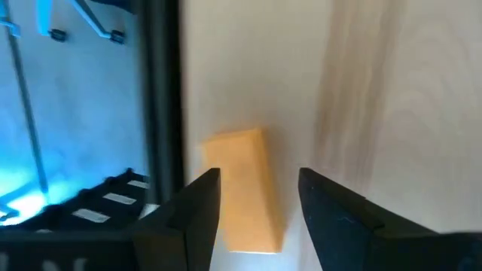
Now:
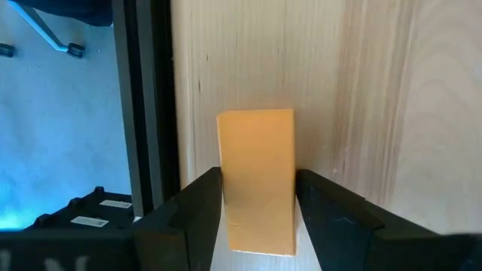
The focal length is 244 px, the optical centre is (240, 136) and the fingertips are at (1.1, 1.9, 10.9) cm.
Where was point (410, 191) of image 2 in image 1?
[383, 181]
